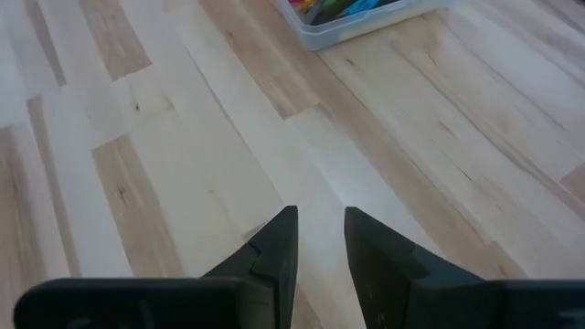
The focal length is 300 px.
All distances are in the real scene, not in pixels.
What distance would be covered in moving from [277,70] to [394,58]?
131mm

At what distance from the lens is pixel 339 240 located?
24.7 centimetres

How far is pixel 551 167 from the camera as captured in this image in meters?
0.270

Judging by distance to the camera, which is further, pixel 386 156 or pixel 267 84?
pixel 267 84

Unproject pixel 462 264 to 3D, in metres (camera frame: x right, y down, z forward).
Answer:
(0.134, 0.077, 0.236)

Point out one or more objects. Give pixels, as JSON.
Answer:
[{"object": "clear tray", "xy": [366, 19]}]

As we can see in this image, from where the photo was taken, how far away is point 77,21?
371 millimetres

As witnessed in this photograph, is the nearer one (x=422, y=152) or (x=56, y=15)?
(x=422, y=152)

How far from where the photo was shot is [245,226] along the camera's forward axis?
0.833ft

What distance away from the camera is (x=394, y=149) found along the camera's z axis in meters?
0.282

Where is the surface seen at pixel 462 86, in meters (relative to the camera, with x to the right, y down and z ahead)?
(0.178, -0.085, 0.313)

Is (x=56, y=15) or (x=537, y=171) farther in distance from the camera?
(x=56, y=15)

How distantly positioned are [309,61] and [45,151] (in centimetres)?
28.4

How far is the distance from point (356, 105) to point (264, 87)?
99 millimetres

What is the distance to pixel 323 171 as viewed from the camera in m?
0.275

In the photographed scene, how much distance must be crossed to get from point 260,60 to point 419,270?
1.029ft

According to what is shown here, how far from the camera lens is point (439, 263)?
0.214 feet

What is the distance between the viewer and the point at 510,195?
0.260 m
